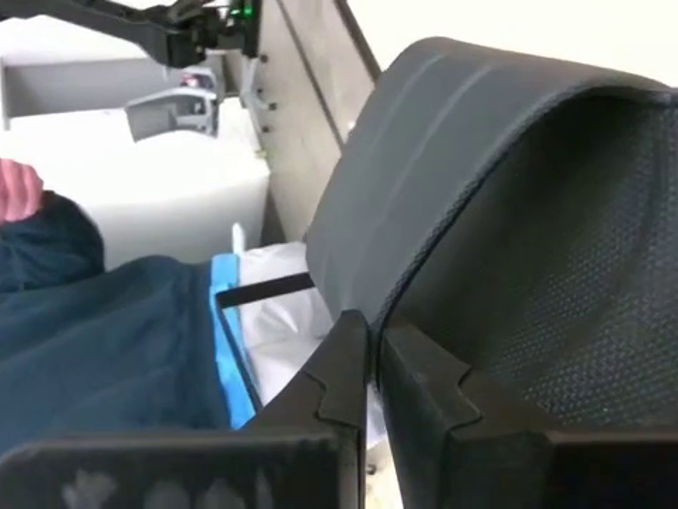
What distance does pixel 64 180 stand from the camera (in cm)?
344.9

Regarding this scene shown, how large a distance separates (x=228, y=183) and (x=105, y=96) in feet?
3.820

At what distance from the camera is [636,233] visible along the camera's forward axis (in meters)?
0.123

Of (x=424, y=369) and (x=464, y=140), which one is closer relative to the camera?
(x=424, y=369)

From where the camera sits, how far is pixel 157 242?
3.827 m

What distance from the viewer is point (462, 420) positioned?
6.1 cm

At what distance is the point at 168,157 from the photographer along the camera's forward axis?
3566 mm

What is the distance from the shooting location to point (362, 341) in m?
0.088

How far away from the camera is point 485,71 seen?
11.2 cm

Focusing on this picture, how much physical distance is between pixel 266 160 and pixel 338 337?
3.812 meters

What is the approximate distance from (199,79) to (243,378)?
10.810 ft

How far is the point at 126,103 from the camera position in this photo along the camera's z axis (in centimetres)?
356.2

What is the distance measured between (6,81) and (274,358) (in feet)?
13.279

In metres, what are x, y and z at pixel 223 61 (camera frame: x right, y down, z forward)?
(-0.921, -1.541, 3.654)

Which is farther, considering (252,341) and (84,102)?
(84,102)

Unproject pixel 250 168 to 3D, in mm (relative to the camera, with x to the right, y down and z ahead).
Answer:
(-712, -688, 3706)

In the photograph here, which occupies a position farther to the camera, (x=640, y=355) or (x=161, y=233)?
(x=161, y=233)
